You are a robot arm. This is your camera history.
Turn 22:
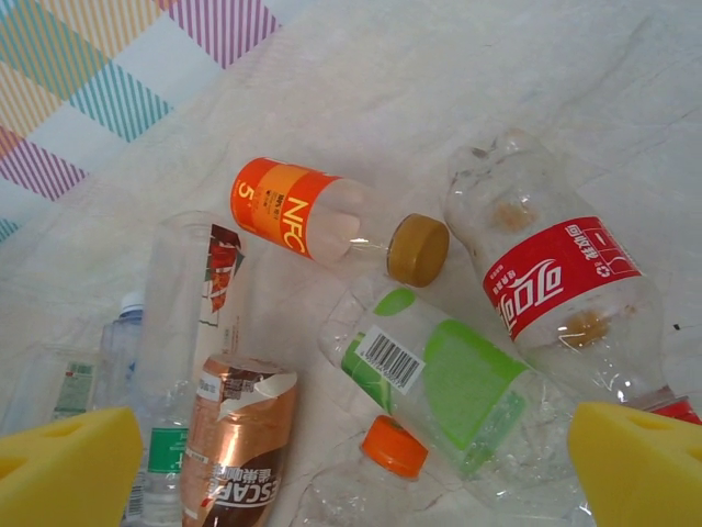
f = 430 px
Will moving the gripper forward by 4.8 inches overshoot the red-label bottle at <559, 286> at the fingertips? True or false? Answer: True
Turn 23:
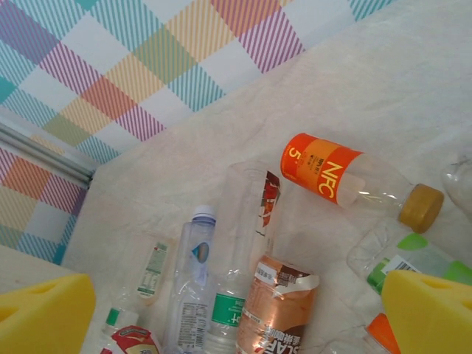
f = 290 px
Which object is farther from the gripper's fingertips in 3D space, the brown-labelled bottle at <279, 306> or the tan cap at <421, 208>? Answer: The tan cap
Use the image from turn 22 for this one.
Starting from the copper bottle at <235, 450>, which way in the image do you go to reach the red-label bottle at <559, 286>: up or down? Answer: Up
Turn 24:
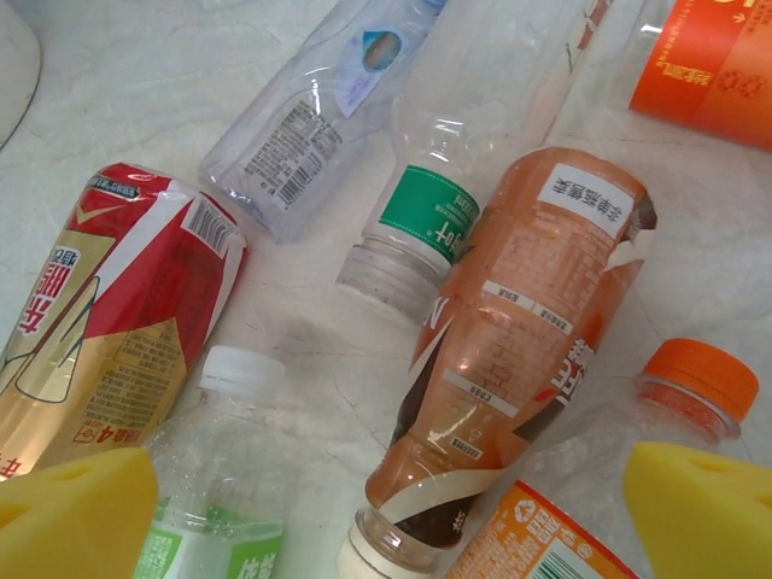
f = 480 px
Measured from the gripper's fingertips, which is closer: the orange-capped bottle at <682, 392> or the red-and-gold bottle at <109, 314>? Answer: The orange-capped bottle
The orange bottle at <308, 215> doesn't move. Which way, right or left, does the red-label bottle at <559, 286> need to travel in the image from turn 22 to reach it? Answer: Left
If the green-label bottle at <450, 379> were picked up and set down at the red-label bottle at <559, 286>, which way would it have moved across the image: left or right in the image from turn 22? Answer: Right
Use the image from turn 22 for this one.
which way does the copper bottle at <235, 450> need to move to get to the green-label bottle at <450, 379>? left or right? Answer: Right
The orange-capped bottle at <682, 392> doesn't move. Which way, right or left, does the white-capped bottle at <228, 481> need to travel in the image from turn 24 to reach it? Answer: Right
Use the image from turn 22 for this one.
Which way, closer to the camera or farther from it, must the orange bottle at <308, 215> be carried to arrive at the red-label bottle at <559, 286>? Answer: Closer
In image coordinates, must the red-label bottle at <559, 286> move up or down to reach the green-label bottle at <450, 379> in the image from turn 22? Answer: Down
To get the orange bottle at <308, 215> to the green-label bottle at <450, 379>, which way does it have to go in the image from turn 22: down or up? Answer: Down
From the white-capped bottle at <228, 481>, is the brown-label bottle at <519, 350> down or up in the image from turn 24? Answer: Up
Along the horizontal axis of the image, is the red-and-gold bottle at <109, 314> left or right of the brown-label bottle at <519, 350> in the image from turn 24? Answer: Left
